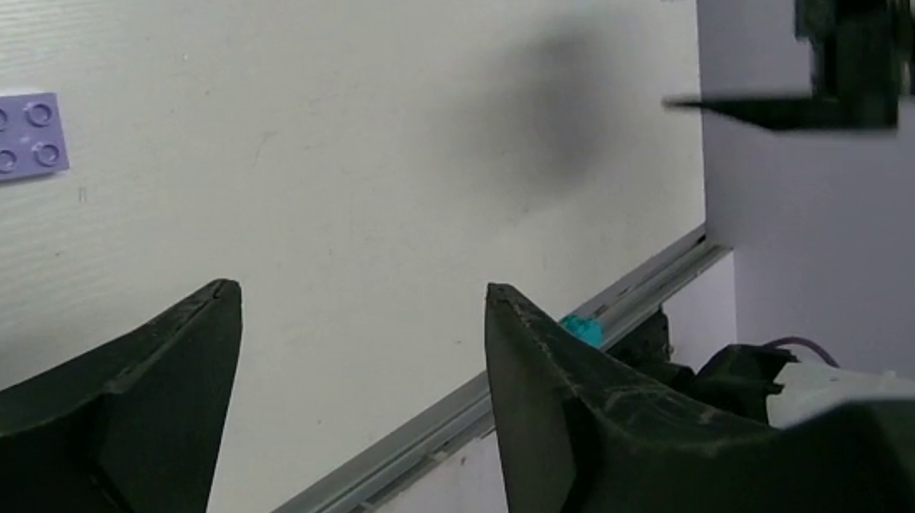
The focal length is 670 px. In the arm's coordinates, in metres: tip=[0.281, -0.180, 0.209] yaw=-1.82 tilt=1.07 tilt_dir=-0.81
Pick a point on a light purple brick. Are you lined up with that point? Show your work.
Light purple brick: at (16, 139)
Going straight down, the gripper lands at: (65, 245)
Gap right in the image ≈ -0.024 m
Gap up in the image ≈ 0.045 m
Image right, in the arm's axes = (cos(yaw), sin(yaw)) = (cos(-1.82), sin(-1.82)) = (-0.247, -0.969)
Image up, in the arm's axes = (-sin(yaw), cos(yaw)) = (0.969, -0.247)
Move = gap right * image right + gap up * image up = -0.024 * (-0.247, -0.969) + 0.045 * (0.969, -0.247) = (0.050, 0.012) m
Goal = tip + move = (0.281, -0.180) + (0.050, 0.012) = (0.331, -0.168) m
Distance to move = sqrt(0.050^2 + 0.012^2) = 0.051 m
Lined up (within 0.02 m)? 0.051 >= 0.02, so no
